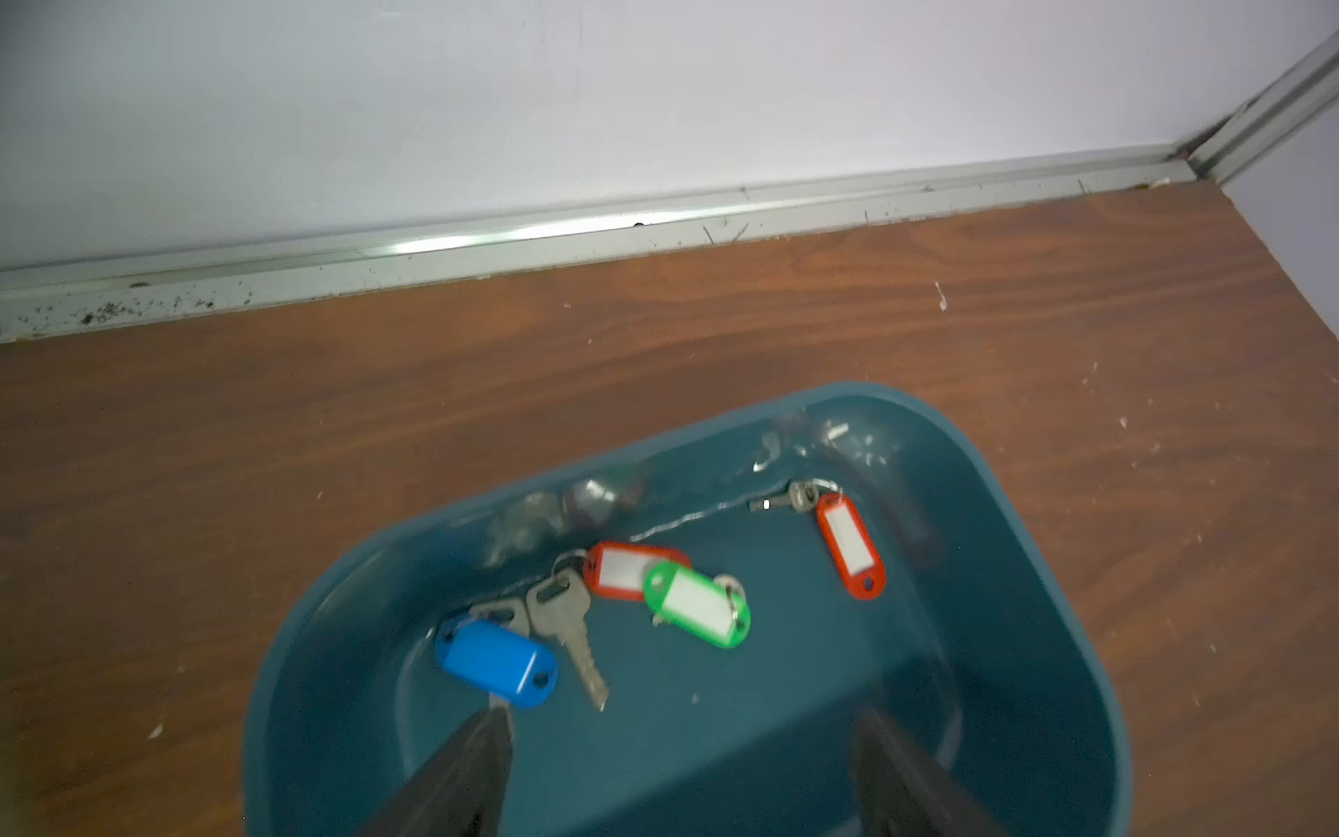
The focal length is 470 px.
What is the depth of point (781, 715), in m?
0.196
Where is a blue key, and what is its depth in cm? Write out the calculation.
Location: (499, 660)
Edge pixels: (438, 631), (553, 686)
Span in the image = √((553 - 438)² + (686 - 631)²) = 127 px
Physical span ≈ 4.9 cm
Depth = focal length × physical span / span in the image = 470 × 4.9 / 127 = 18.1 cm
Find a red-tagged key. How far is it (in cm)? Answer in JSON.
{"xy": [616, 568], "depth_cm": 20.1}
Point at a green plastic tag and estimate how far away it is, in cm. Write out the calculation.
Location: (708, 608)
Edge pixels: (646, 579), (749, 629)
Span in the image = √((749 - 646)² + (629 - 579)²) = 114 px
Physical span ≈ 4.9 cm
Depth = focal length × physical span / span in the image = 470 × 4.9 / 114 = 20.2 cm
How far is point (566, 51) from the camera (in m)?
0.206
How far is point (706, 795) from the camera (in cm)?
18.3
